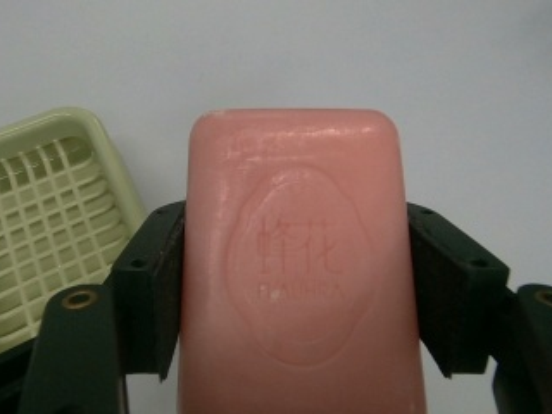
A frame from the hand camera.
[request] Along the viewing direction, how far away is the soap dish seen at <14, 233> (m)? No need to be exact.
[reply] The depth is 0.17 meters.
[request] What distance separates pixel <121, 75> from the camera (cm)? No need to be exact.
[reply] 23 centimeters.
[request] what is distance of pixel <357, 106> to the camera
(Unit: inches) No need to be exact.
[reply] Pixel <357, 106> sits about 9 inches away.
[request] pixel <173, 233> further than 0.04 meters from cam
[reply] yep
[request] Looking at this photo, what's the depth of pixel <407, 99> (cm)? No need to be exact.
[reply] Around 24 centimeters.
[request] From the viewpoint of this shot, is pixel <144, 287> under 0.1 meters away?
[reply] yep
